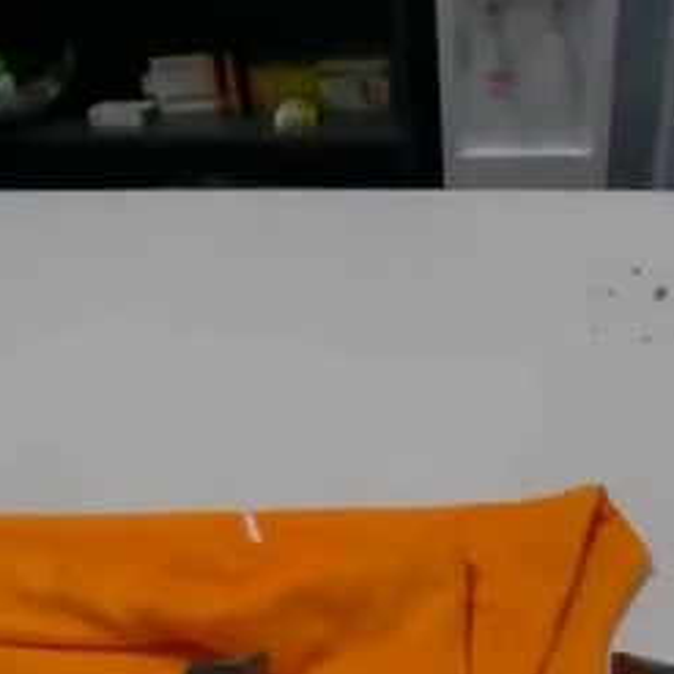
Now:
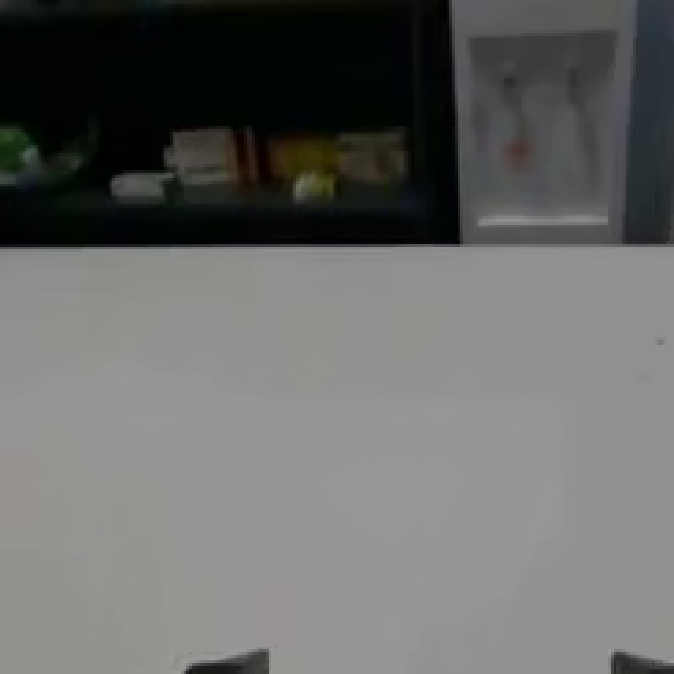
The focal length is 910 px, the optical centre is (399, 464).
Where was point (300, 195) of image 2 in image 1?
[281, 125]
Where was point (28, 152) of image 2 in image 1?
[2, 79]
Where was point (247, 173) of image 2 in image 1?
[228, 102]
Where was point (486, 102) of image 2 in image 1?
[469, 29]
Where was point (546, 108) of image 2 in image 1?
[530, 34]
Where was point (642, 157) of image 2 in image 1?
[630, 84]
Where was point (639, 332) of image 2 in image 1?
[597, 283]
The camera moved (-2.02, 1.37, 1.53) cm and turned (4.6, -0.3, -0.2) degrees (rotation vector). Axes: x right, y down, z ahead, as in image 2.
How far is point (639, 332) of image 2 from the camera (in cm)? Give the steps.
Match in image 1: (597, 283)
Lens distortion: small
With the camera's turn undone = (597, 283) rotated by (-4.6, 0.3, 0.2) degrees = (600, 358)
Shift in x = 600 - 639 = -39 px
Pixels from centre = 600 - 399 = 201 px
Depth = (focal length × move right - pixels from centre × move ahead) / shift = (910 × (-2.02) - 201 × 1.53) / (-39) = (-1838.2 - 307.53) / (-39) = -2145.73 / (-39) = 55.0 cm
